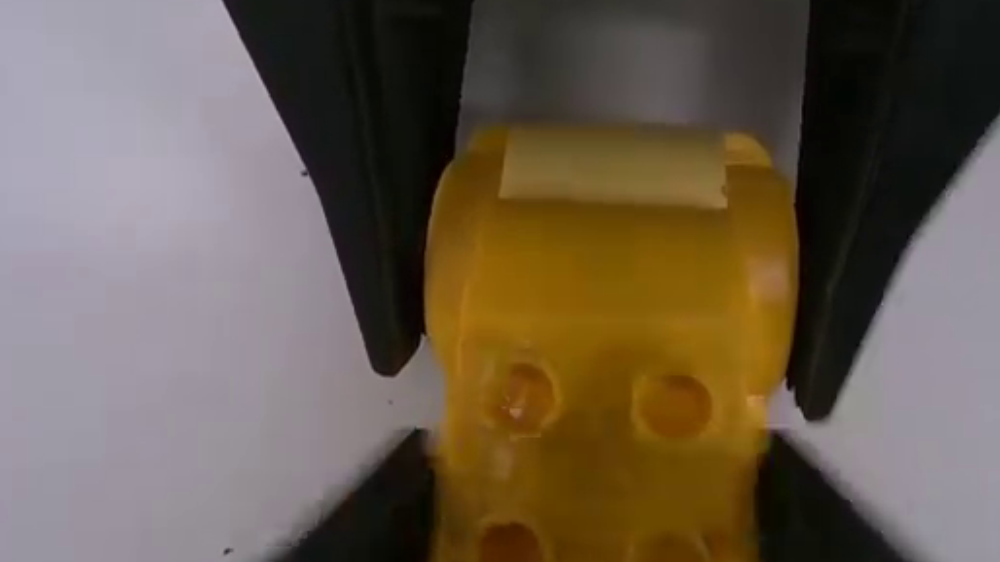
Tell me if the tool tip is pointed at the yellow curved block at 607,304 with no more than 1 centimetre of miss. Nope
